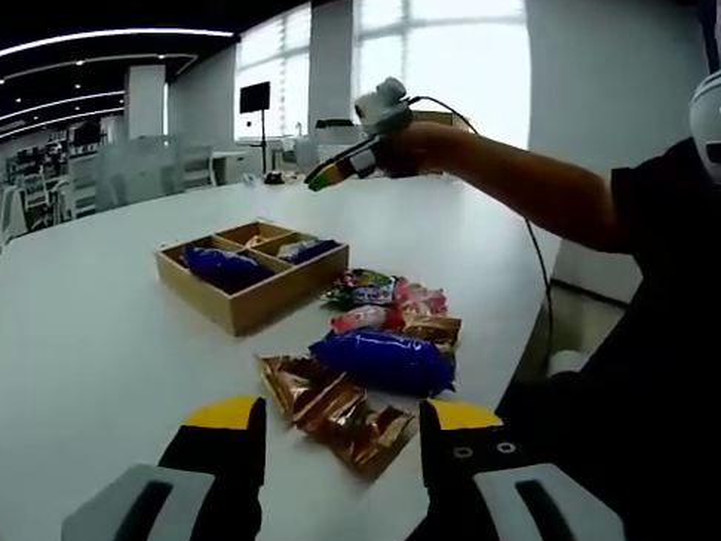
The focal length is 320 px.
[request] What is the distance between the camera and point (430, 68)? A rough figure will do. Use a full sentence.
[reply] From where the picture was taken, point (430, 68) is about 2.22 metres away.
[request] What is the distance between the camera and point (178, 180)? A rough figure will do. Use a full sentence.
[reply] From where the picture was taken, point (178, 180) is about 1.18 metres away.
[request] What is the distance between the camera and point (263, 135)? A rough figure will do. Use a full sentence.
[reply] From where the picture was taken, point (263, 135) is about 3.38 metres away.
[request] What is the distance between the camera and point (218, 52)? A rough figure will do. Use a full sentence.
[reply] From where the picture was taken, point (218, 52) is about 3.80 metres away.
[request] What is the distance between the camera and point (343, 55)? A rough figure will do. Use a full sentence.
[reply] From where the picture was taken, point (343, 55) is about 2.61 metres away.
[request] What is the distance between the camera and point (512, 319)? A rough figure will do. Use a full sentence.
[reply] From where the picture was taken, point (512, 319) is about 0.35 metres away.
